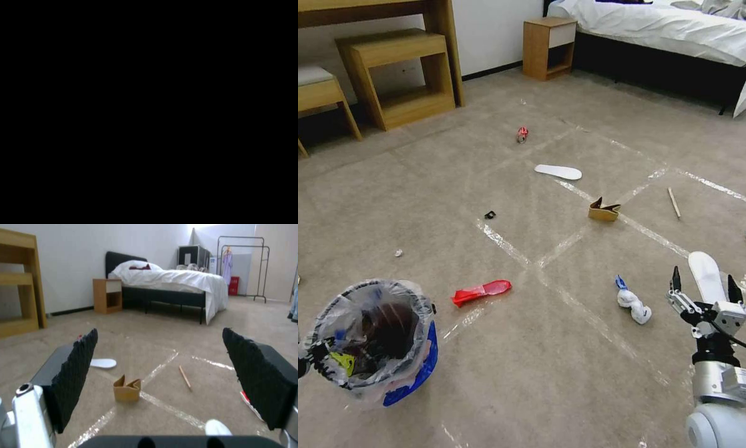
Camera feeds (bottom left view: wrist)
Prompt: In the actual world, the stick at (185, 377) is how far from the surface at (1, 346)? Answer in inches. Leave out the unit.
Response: 62.9

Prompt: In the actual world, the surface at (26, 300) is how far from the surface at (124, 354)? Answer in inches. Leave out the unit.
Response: 54.2

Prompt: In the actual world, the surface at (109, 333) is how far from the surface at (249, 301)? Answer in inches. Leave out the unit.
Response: 170.4

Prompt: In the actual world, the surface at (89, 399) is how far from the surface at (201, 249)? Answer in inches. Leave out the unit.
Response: 225.5

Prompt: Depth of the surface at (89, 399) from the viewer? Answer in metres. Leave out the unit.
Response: 0.817

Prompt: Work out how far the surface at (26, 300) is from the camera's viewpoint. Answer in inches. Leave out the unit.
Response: 70.3

